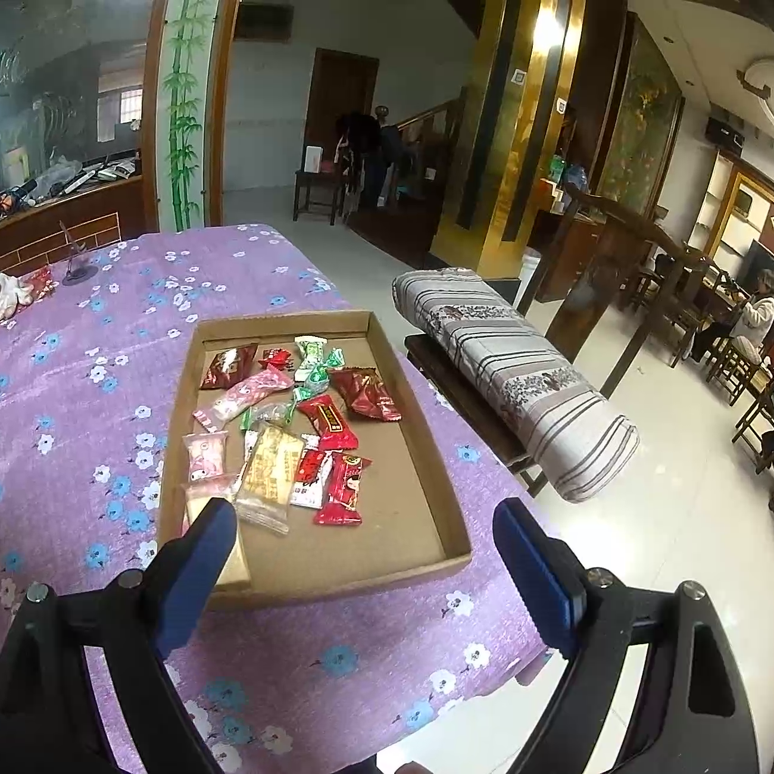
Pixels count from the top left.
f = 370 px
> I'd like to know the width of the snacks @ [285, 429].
The snacks @ [285, 429] is approximately 1.5 inches in width.
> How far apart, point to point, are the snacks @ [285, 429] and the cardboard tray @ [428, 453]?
The distance separating the snacks @ [285, 429] and the cardboard tray @ [428, 453] is roughly 4.6 inches.
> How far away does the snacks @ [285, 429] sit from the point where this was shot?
Measured from the camera, the snacks @ [285, 429] is 11.5 inches away.
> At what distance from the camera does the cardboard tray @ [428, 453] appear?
The cardboard tray @ [428, 453] has a depth from the camera of 11.4 inches.
